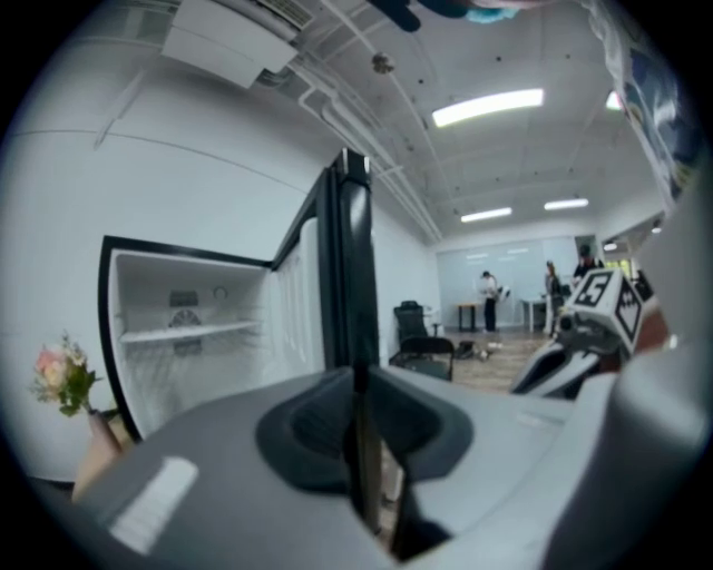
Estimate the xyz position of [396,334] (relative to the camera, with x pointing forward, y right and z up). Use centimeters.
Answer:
(273.3, 65.2, -82.7)

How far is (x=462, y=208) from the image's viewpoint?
4069mm

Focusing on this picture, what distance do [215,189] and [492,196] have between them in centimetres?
543.5

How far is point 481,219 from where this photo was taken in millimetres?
4067

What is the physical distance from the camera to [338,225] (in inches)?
4.55

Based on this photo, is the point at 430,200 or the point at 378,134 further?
the point at 430,200

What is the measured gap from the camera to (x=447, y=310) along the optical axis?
4.431 metres

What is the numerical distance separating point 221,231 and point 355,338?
121.8cm

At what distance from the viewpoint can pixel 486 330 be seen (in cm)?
359.2

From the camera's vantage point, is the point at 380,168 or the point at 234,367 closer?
the point at 234,367

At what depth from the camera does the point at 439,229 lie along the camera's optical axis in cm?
456.9

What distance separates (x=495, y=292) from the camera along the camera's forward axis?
3.608 metres

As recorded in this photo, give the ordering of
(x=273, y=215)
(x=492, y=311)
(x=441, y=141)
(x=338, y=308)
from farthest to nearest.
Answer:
(x=492, y=311)
(x=441, y=141)
(x=273, y=215)
(x=338, y=308)

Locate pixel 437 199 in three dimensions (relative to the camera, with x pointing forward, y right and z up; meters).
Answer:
(3.946, 2.125, 2.289)

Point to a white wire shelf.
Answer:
(184, 332)

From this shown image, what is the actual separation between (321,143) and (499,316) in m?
5.354

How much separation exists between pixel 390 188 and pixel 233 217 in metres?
2.231

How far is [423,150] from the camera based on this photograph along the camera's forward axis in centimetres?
257.5

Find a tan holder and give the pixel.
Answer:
(100, 435)
